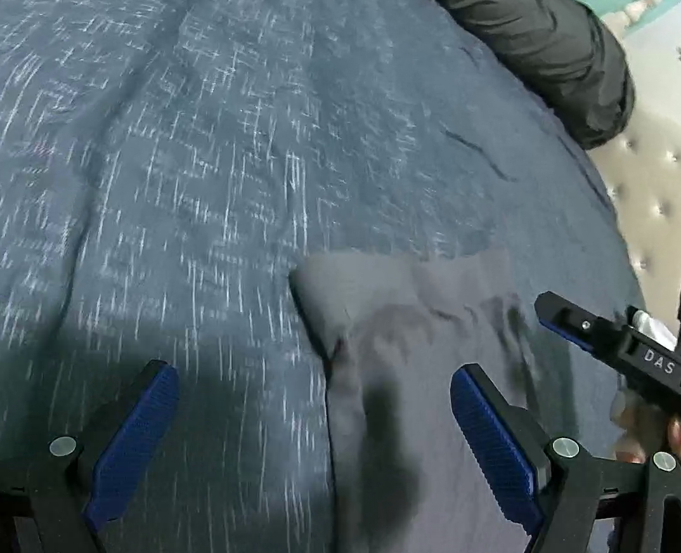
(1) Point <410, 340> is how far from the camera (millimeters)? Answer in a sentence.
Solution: The camera is separated from point <410, 340> by 179 millimeters.
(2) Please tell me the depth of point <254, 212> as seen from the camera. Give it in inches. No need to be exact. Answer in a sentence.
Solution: Point <254, 212> has a depth from the camera of 6 inches.
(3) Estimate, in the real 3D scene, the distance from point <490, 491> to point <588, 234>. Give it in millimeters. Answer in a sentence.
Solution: Measured point to point, point <490, 491> and point <588, 234> are 544 millimeters apart.
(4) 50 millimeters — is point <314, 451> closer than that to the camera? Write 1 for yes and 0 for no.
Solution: 0
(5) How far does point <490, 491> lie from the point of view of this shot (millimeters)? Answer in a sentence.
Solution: Point <490, 491> is at a depth of 183 millimeters.
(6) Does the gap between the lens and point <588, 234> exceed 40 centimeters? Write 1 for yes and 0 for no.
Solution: 1
